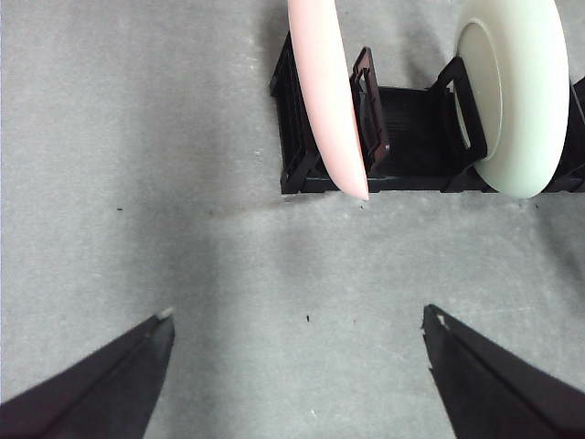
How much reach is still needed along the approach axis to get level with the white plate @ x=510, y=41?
About 0.215 metres.
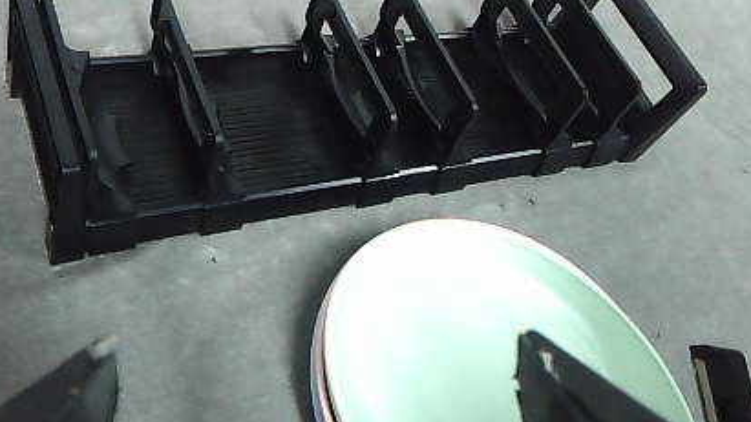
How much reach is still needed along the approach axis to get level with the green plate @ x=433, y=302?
About 0.292 metres.
